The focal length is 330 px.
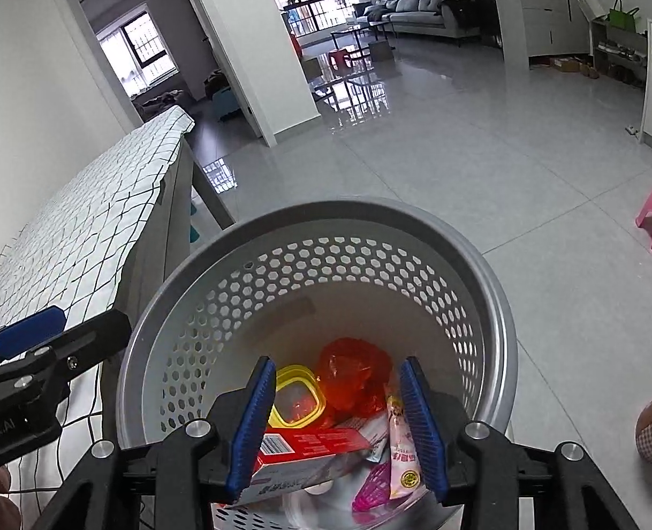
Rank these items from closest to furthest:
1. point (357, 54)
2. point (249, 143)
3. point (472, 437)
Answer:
point (472, 437) < point (249, 143) < point (357, 54)

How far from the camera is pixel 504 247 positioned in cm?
106.3

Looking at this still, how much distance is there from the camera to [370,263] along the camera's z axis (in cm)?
28.8

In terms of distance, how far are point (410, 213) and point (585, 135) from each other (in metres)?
2.018

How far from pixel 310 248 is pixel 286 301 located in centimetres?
6.8

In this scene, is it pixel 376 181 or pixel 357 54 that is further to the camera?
pixel 357 54

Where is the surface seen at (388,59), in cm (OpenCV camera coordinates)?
(72.6, -252.1, 339.3)

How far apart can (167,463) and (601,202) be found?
160.9 cm

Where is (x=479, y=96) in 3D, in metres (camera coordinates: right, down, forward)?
(1.114, -1.279, 2.023)

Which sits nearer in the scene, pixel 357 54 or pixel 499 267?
pixel 499 267

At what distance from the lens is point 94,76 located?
152.8 centimetres

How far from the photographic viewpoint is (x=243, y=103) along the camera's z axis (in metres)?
2.419

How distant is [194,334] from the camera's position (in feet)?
0.907

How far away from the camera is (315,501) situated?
318mm

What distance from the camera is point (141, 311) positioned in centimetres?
26.2

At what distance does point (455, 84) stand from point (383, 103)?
67.5 centimetres

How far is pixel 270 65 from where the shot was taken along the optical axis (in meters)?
1.920

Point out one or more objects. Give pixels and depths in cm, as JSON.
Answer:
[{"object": "pink snack packet", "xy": [406, 456], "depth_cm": 28.7}, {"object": "yellow-rimmed lid", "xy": [296, 398], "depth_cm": 35.9}, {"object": "crumpled red wrapper", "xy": [352, 365], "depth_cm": 32.7}, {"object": "grey perforated basket", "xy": [336, 210], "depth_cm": 26.6}, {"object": "white checked cloth", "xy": [84, 226], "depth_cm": 41.1}, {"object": "red box", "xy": [315, 443], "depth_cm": 25.0}]
